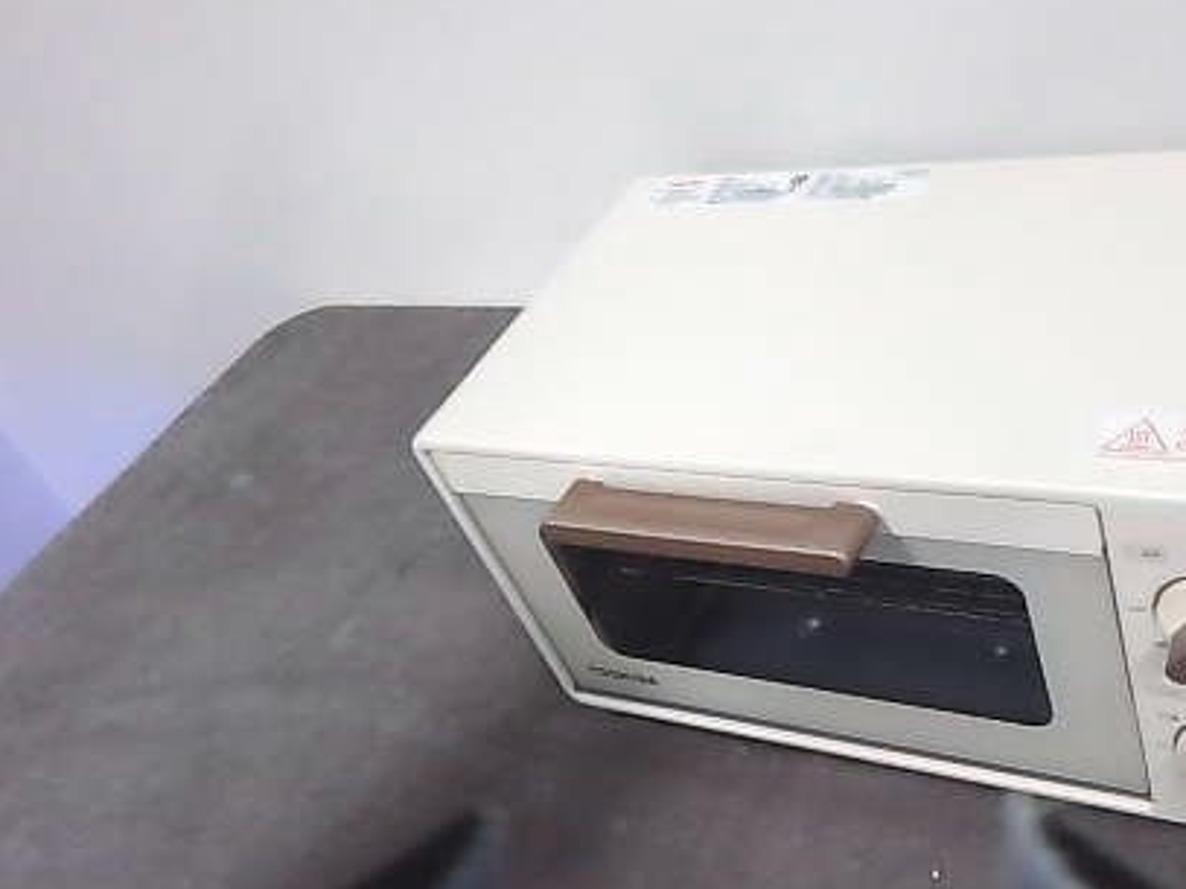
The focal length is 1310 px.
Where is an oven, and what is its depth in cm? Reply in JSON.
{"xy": [963, 461], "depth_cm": 44.3}
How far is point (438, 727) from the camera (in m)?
0.734
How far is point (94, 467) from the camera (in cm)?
151.8
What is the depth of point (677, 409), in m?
0.515
